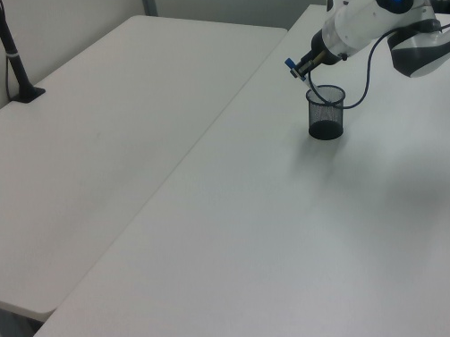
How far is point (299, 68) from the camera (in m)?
1.125
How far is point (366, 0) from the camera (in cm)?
93.5
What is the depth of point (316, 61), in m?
1.113
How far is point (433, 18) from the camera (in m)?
0.996
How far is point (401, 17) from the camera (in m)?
0.934
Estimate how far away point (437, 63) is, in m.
0.994
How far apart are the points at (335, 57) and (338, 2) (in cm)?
10.6
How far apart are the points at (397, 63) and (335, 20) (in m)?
0.143
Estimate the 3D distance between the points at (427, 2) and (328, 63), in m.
0.224
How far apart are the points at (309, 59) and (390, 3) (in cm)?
24.6
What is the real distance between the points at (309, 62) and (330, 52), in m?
0.065
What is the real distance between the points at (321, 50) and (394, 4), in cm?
20.3
